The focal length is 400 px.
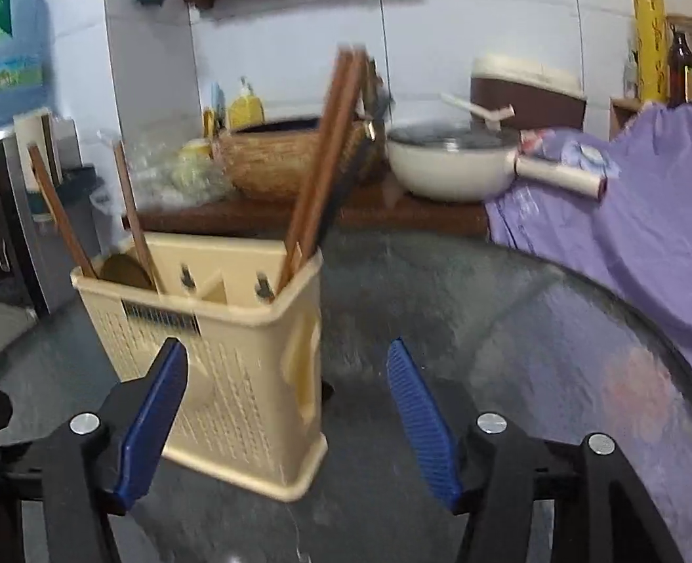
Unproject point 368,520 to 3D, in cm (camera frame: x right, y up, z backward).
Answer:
(2.0, -15.7, -23.3)

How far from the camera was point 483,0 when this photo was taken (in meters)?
0.872

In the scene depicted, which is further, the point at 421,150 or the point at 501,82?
the point at 501,82

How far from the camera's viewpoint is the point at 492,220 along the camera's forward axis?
710mm

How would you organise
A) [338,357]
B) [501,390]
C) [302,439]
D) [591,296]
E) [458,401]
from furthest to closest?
[591,296], [338,357], [501,390], [302,439], [458,401]

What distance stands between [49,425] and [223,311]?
0.900 feet

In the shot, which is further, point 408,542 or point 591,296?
point 591,296

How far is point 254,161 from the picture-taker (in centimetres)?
76.7

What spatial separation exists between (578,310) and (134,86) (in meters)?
1.024

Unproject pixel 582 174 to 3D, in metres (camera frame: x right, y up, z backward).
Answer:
(0.411, 0.166, -0.588)

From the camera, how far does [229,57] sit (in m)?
1.051

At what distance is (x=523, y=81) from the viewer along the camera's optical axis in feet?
2.499

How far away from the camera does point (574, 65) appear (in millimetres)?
911

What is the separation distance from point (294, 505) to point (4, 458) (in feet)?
0.726

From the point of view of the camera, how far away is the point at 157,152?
847 millimetres

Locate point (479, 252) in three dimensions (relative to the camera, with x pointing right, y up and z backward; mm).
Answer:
(198, 38, -573)

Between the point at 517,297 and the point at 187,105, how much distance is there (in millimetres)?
1059

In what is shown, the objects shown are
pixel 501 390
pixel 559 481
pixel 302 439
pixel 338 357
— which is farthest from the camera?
pixel 338 357

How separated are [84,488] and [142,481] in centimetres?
1.6

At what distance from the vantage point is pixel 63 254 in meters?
0.825

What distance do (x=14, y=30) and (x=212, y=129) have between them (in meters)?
0.658

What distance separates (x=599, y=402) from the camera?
296mm

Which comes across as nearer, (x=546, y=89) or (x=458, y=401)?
(x=458, y=401)
